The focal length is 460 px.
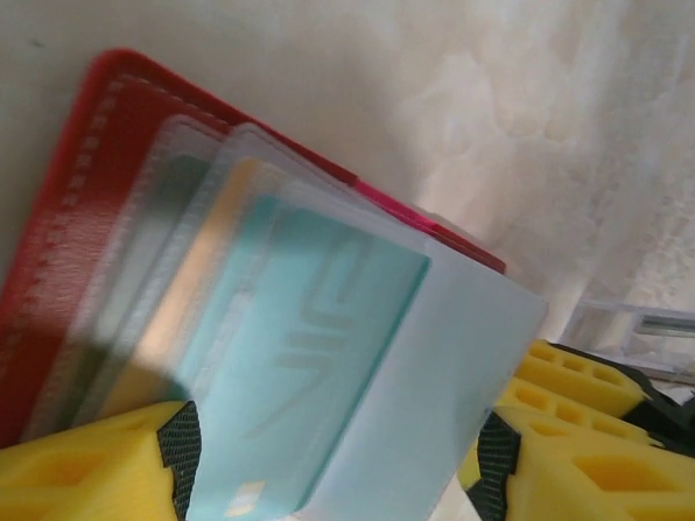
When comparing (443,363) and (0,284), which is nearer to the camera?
(0,284)

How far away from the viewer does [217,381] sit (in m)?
0.096

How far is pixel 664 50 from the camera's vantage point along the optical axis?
0.673 feet

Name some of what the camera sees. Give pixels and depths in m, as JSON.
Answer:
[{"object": "top sleeve", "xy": [472, 361], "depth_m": 0.130}]

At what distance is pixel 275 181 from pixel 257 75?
0.067ft

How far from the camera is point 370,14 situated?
9.6 cm

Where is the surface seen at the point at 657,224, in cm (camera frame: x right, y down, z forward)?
(21.2, -2.5, 31.6)

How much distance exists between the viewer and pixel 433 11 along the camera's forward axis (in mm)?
108

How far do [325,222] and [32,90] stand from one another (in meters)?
0.055

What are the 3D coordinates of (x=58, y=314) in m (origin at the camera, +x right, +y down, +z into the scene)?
(-0.048, 0.009, 0.074)

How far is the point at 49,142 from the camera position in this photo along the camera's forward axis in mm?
68

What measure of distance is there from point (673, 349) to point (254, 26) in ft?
0.888

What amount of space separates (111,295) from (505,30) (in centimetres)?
12.1

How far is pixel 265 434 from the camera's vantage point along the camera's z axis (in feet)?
0.372

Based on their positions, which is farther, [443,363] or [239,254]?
[443,363]

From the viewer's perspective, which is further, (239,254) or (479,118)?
(479,118)

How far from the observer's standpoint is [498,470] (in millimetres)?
86

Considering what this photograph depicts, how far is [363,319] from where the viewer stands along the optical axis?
0.120 meters
